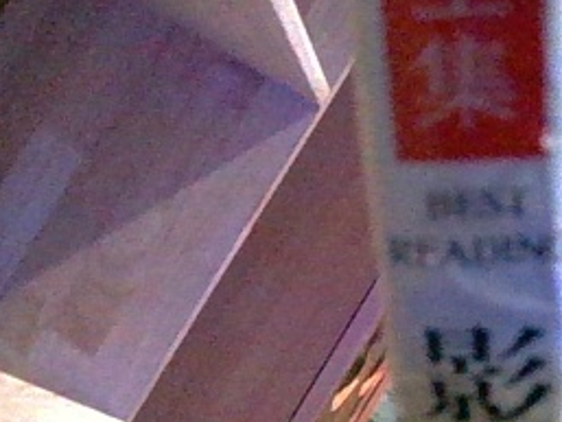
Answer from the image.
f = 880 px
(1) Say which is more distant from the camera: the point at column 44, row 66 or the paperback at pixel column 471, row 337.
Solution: point at column 44, row 66
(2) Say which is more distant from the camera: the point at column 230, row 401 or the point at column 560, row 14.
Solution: point at column 230, row 401
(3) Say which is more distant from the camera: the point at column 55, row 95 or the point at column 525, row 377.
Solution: point at column 55, row 95
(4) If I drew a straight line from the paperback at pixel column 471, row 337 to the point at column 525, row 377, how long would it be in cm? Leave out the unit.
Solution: 0.4
